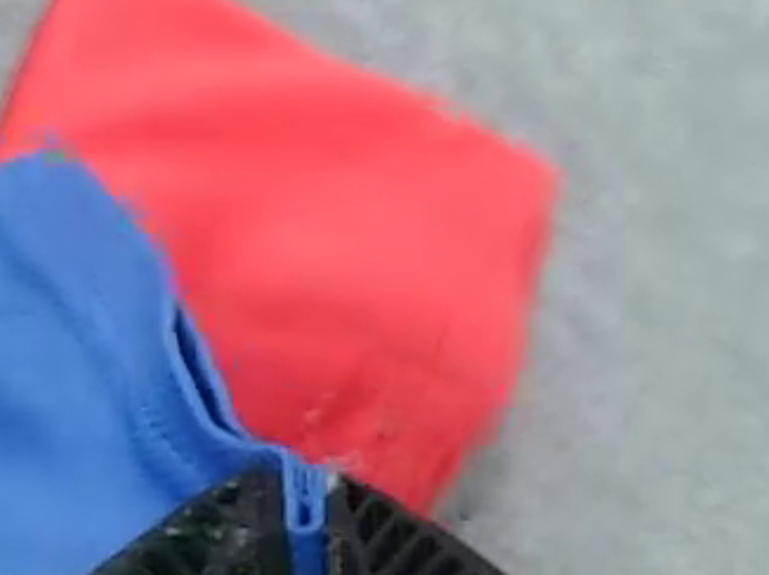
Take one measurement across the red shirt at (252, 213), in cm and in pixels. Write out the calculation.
True span ≈ 15.8 cm
Opposite edges: (14, 82), (520, 361)
Span in pixels = sqrt((520 - 14)^2 + (361 - 82)^2) = 578 px
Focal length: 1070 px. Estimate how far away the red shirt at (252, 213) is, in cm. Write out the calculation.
Depth = focal length * true span / span in pixels = 1070 * 15.8 / 578 = 29.2 cm
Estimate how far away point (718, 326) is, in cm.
42.4
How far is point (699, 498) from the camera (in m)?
0.40
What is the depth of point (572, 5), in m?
0.42
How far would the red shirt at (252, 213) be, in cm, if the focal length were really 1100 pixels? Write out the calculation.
Depth = focal length * true span / span in pixels = 1100 * 15.8 / 578 = 30.1 cm
